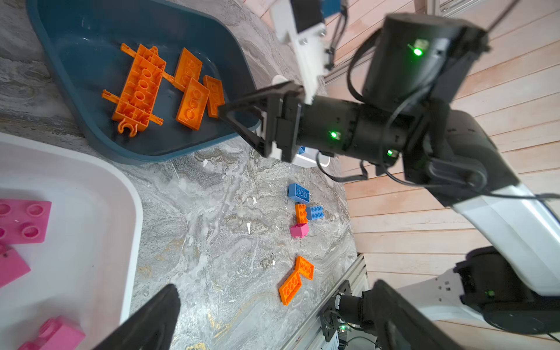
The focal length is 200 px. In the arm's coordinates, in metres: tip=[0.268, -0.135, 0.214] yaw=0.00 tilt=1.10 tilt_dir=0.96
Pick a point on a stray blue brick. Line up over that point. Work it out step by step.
Stray blue brick: at (298, 193)
Going straight down, the gripper lands at: (135, 274)
Error right in the image ≈ 0.303 m
Error up in the image ≈ 0.150 m
Image right, in the arm's axes = (cos(yaw), sin(yaw)) = (cos(0.00), sin(0.00)) = (1.000, 0.000)
Image up, in the arm's axes = (-sin(yaw), cos(yaw)) = (0.000, 1.000)
Move = error right × image right + error up × image up = 0.303 × (1.000, 0.000) + 0.150 × (0.000, 1.000) = (0.303, 0.150) m
Target = tip + move = (0.268, -0.135) + (0.303, 0.150) = (0.571, 0.015) m
Length of the move = √(0.303² + 0.150²) = 0.338 m
Lined up to begin with (within 0.02 m)? 0.338 ≥ 0.02, so no
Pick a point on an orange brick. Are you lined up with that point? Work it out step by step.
Orange brick: at (290, 287)
Going straight down, the gripper lands at: (135, 274)
Error right in the image ≈ 0.287 m
Error up in the image ≈ -0.039 m
Image right, in the arm's axes = (cos(yaw), sin(yaw)) = (cos(0.00), sin(0.00)) = (1.000, 0.000)
Image up, in the arm's axes = (-sin(yaw), cos(yaw)) = (0.000, 1.000)
Move = error right × image right + error up × image up = 0.287 × (1.000, 0.000) + (-0.039) × (0.000, 1.000) = (0.287, -0.039) m
Target = tip + move = (0.268, -0.135) + (0.287, -0.039) = (0.555, -0.174) m
Length of the move = √(0.287² + (-0.039)²) = 0.290 m
Lined up (within 0.02 m)? 0.290 ≥ 0.02, so no
